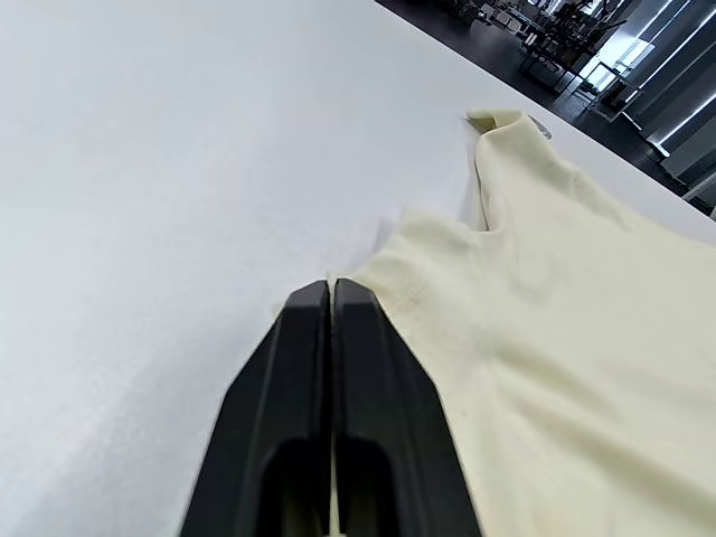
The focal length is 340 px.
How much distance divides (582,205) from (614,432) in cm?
22.3

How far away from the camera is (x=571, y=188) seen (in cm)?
29.5

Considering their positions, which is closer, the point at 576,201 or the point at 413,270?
the point at 413,270

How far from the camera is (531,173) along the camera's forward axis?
11.41 inches

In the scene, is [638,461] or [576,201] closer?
[638,461]

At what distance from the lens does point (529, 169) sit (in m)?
0.291

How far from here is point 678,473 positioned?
126 mm

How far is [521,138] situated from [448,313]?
244 millimetres

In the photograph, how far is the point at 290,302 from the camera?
3.28 inches

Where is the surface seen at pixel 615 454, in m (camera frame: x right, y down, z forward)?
(0.096, 0.064, 0.125)

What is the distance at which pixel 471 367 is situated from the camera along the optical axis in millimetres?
127

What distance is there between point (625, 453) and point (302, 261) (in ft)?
0.463

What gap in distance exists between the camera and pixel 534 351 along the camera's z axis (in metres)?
0.146

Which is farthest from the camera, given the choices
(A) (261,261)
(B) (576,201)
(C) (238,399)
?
(B) (576,201)

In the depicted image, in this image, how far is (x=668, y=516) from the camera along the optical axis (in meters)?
0.117

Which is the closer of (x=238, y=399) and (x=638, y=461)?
(x=238, y=399)

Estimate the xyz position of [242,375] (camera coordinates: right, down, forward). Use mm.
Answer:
(-23, 18, 67)

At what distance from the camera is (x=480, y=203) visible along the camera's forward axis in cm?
22.9

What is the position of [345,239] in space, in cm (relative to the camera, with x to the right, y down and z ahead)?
(-0.5, -1.8, 14.2)

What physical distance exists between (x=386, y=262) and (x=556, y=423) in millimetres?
88

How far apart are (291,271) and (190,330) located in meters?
0.039

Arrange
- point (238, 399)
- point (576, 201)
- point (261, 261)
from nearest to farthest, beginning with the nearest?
point (238, 399) < point (261, 261) < point (576, 201)
